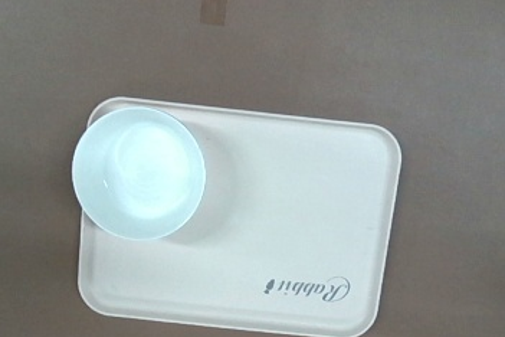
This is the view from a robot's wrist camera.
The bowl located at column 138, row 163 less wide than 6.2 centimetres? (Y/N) N
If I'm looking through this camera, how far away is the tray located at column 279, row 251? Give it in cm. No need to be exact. 57 centimetres
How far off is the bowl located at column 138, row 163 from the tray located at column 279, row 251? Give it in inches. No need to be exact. 7 inches
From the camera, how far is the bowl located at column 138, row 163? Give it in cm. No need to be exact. 54 centimetres
